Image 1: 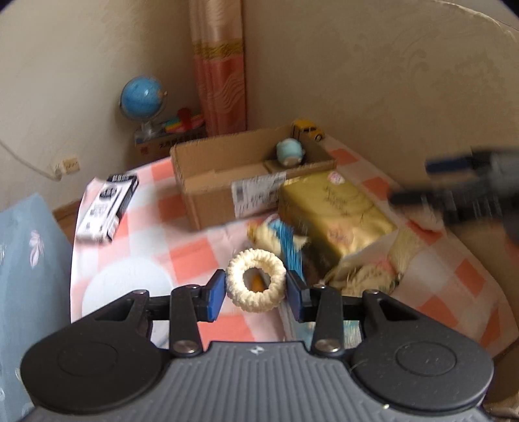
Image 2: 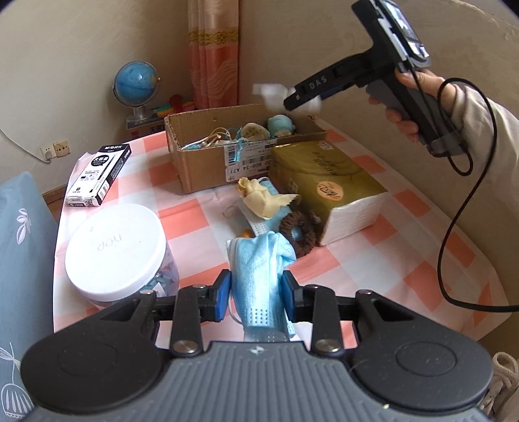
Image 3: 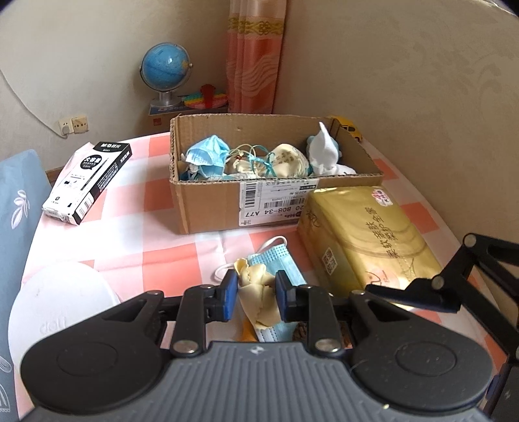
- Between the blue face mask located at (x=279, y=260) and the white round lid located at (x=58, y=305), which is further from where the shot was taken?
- the blue face mask
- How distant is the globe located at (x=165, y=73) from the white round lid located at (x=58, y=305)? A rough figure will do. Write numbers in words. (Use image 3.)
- nine hundred forty-two millimetres
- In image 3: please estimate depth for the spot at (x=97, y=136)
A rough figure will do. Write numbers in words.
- one thousand four millimetres
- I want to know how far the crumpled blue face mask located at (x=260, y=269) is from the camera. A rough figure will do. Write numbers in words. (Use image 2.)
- one hundred thirty-two millimetres
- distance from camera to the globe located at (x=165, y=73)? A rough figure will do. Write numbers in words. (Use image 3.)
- seven hundred seventy-six millimetres
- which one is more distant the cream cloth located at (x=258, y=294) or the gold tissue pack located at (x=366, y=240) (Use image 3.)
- the gold tissue pack
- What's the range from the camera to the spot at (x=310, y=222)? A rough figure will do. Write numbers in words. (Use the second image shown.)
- two hundred seventy-two millimetres
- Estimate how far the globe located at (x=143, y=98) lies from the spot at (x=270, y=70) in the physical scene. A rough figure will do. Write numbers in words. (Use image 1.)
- five hundred fifty-five millimetres
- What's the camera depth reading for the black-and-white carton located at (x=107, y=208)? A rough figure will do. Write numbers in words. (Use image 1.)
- three hundred forty-four millimetres
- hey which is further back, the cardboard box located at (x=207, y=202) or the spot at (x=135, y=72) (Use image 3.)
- the spot at (x=135, y=72)
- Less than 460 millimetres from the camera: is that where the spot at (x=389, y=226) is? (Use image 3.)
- yes
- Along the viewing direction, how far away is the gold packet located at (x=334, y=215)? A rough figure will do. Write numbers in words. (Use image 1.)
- two hundred sixty-four millimetres
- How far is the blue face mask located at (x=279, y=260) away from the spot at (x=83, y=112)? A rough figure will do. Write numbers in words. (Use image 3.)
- one thousand two hundred forty-eight millimetres
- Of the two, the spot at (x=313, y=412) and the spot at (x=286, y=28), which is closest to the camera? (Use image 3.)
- the spot at (x=313, y=412)
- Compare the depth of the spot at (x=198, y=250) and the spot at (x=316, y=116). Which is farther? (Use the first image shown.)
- the spot at (x=316, y=116)
